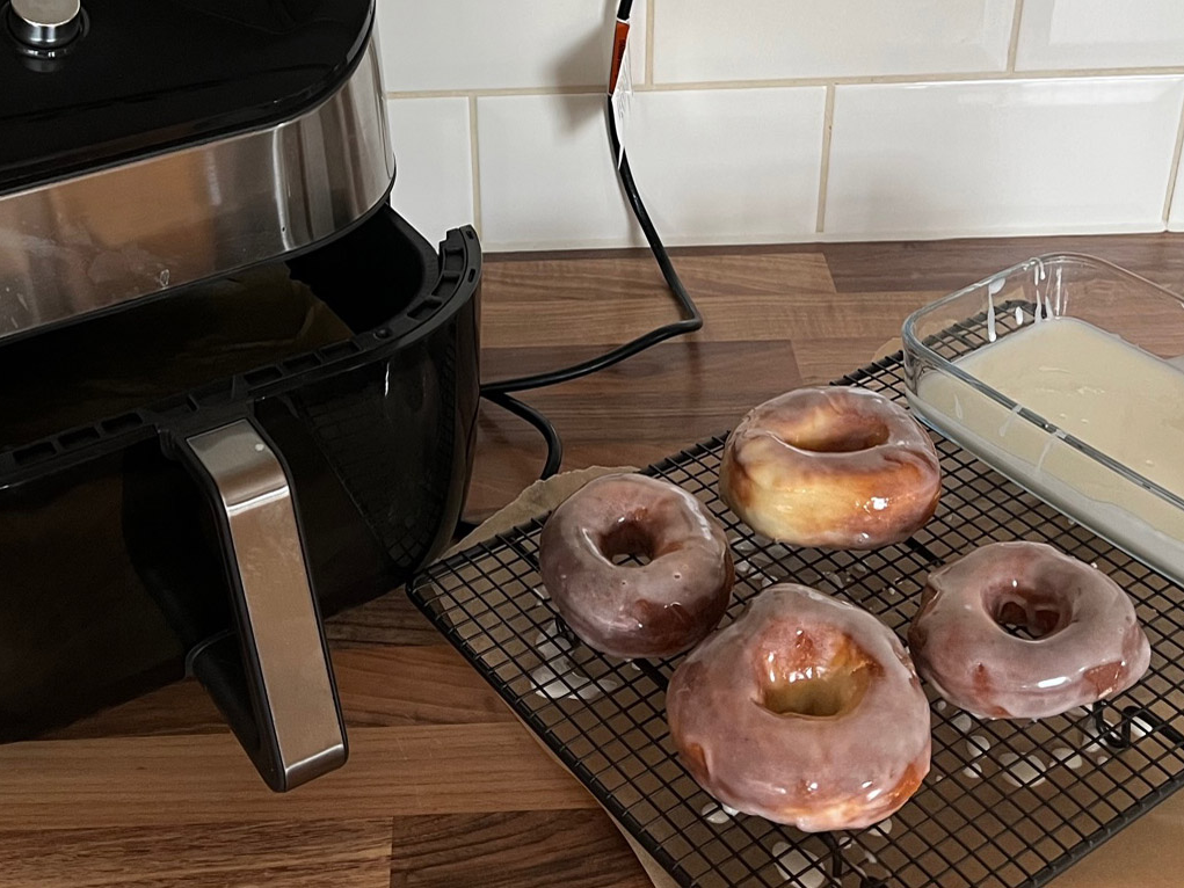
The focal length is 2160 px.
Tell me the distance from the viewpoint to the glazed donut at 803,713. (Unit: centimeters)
76.4 centimeters.

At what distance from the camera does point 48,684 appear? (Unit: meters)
0.786 meters.

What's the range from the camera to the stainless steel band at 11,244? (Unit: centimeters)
74.6 centimeters.

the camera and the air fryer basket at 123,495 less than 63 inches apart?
Yes.

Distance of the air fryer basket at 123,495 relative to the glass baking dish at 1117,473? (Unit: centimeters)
38.2 centimeters.

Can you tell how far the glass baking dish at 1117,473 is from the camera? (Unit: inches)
33.1 inches.

